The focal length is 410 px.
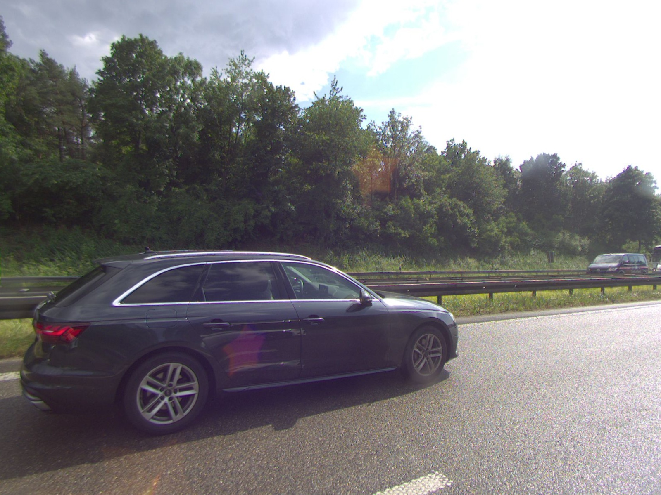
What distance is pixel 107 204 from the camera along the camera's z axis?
31.0m

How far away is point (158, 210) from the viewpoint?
109 feet

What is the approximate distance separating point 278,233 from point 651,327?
30863mm

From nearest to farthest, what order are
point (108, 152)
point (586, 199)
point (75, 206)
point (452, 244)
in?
point (75, 206) → point (108, 152) → point (452, 244) → point (586, 199)

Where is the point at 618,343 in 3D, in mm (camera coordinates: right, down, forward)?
(4748, 1532, 6738)

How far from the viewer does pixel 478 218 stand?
2067 inches

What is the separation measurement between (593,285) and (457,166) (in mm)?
44789

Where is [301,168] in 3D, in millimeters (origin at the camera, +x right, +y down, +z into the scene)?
(-3298, -8621, 46027)

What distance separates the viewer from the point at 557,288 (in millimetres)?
14516

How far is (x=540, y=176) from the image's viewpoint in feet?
214

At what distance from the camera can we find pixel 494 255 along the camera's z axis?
1940 inches

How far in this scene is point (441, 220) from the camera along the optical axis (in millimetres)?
47258

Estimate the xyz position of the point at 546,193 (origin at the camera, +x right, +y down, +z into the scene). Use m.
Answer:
(33.44, -8.05, 63.33)

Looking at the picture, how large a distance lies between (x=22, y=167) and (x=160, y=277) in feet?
106

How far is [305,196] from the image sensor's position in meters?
40.9

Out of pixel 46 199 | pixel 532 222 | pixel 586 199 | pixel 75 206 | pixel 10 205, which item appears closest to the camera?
pixel 10 205

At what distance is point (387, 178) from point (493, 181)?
16502 millimetres

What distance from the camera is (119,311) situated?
3.13 metres

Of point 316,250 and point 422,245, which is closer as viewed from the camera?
point 316,250

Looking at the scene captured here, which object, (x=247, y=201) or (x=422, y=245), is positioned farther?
(x=422, y=245)

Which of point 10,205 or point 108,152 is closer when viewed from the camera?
point 10,205

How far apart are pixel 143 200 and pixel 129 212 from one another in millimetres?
3566

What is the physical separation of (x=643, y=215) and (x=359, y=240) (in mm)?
50581
